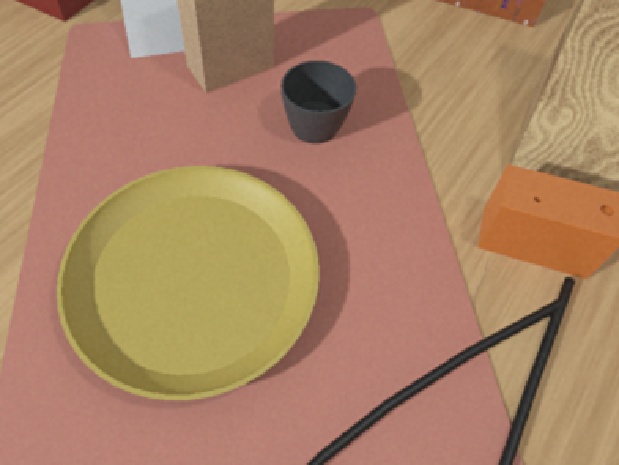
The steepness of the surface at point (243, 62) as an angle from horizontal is 90°.
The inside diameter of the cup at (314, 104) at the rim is 5 cm.
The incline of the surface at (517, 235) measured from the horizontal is 90°.
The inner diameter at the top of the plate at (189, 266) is 15 cm.
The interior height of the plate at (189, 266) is 1 cm.
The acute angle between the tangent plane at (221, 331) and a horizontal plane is 0°.
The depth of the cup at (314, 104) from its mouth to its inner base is 3 cm.
